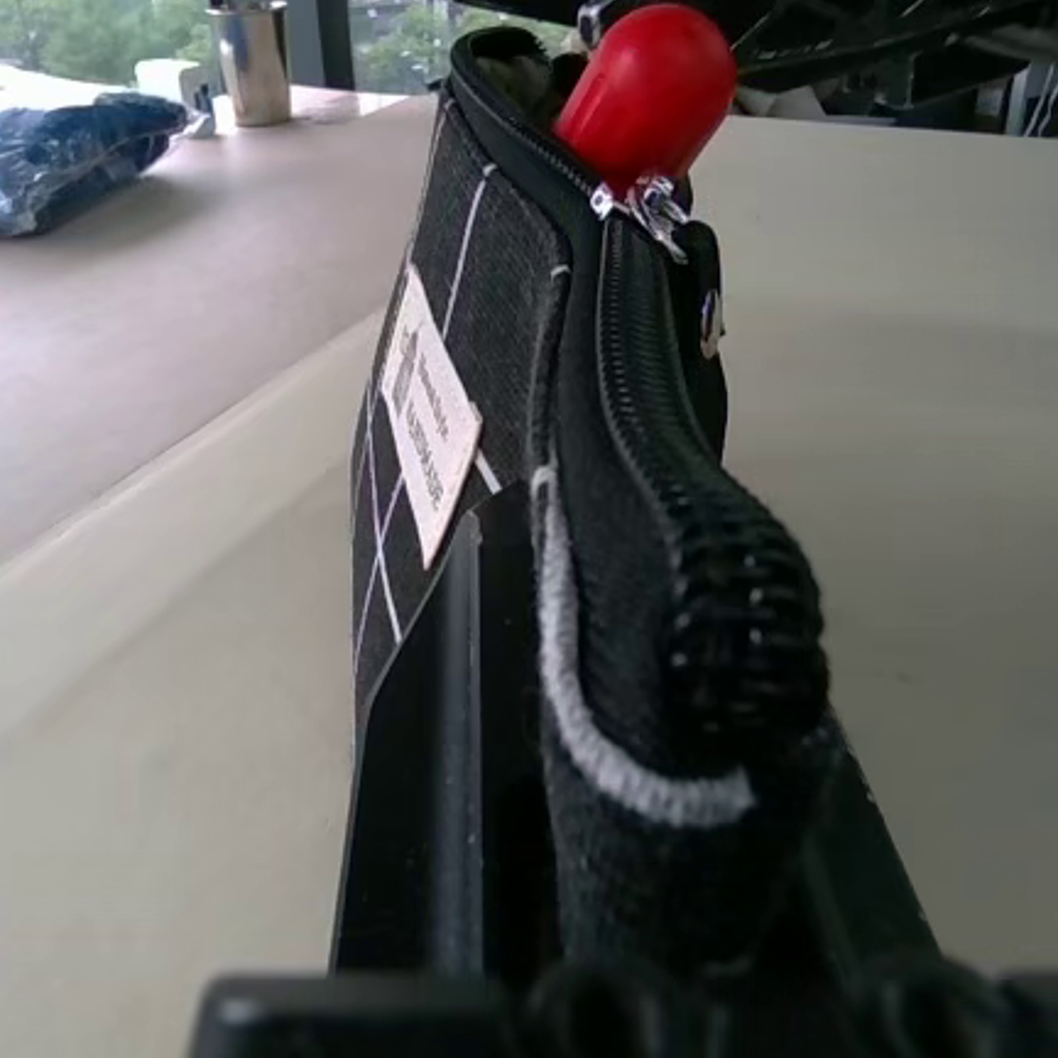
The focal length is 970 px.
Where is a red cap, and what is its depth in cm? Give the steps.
Pixel: (655, 91)
Edges: (597, 173), (705, 18)
Span in the image = √((705 − 597)² + (173 − 18)²) = 189 px
Physical span ≈ 1.8 cm
Distance from the camera = focal length × physical span / span in the image = 970 × 1.8 / 189 = 9.2 cm
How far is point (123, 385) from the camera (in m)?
0.296
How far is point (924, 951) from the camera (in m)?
0.054
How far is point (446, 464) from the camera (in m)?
0.113
